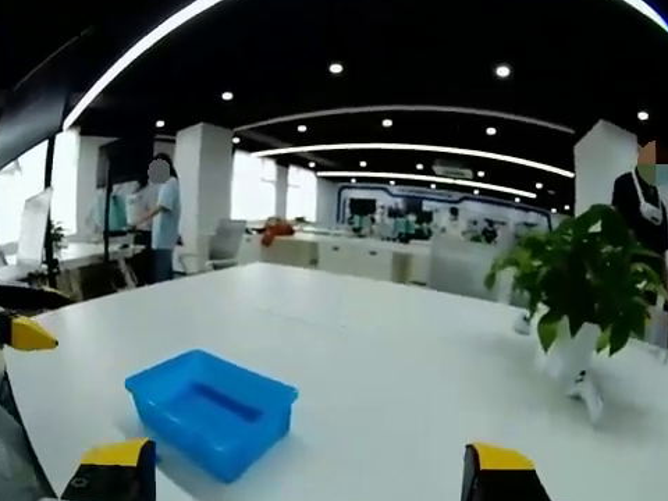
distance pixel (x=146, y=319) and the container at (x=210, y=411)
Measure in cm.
Roughly 37.6 centimetres.
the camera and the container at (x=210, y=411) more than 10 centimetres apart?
Yep.
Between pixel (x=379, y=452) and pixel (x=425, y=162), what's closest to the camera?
Pixel (x=379, y=452).
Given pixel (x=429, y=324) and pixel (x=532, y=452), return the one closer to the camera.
Pixel (x=532, y=452).
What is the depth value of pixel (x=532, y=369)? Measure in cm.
Roughly 45.4 centimetres.
